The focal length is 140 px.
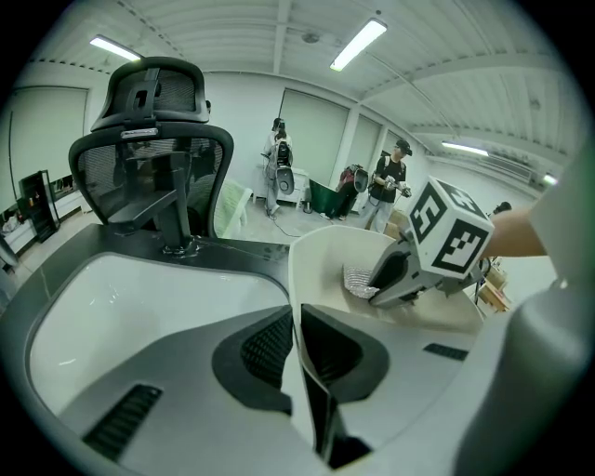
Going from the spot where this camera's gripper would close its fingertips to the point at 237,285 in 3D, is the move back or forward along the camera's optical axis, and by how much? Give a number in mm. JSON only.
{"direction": "forward", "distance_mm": 111}

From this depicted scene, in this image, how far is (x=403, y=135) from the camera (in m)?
2.812

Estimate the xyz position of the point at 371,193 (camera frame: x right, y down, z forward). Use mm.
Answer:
(1076, -618, 1837)

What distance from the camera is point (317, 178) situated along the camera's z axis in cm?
333.8

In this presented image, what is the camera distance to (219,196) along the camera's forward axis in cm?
63.6

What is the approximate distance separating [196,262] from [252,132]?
3310 millimetres

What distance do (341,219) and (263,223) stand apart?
178.3 centimetres

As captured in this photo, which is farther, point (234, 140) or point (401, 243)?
point (234, 140)

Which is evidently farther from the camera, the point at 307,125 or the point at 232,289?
the point at 307,125

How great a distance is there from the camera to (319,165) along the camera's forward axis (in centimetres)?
318.1

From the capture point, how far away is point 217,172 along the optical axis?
401 millimetres

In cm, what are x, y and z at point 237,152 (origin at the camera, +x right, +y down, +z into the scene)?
(-128.5, -183.8, 263.6)

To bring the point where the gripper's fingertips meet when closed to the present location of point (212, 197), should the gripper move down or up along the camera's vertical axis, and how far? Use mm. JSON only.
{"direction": "up", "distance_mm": 194}

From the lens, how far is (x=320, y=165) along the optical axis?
3.197 m

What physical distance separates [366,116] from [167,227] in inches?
167.58

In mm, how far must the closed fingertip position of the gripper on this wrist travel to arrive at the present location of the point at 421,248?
135

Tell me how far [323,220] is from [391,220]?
128.0 cm

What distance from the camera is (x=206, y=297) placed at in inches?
7.54

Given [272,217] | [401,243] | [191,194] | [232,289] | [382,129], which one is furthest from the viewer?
[382,129]

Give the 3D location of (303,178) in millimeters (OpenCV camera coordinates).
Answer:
(137, -1205, 2748)

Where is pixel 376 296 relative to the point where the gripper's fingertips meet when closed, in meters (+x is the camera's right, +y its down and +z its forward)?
(0.115, 0.039, 0.081)

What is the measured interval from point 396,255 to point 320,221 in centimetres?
256.8

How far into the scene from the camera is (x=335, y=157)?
10.306 feet

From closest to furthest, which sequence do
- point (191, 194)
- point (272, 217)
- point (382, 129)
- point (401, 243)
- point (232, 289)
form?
point (401, 243), point (232, 289), point (191, 194), point (272, 217), point (382, 129)

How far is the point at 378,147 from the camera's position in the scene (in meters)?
2.991

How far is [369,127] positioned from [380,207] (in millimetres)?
2608

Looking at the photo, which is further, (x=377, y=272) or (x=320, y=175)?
(x=320, y=175)
